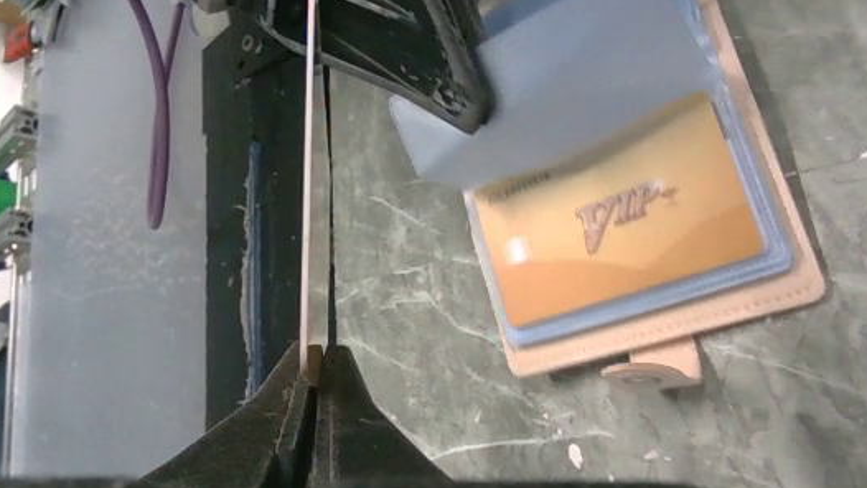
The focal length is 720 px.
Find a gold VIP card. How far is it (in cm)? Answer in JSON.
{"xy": [613, 225], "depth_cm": 24.7}
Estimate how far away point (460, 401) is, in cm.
30.3
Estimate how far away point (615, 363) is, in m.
0.25
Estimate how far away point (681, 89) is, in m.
0.22
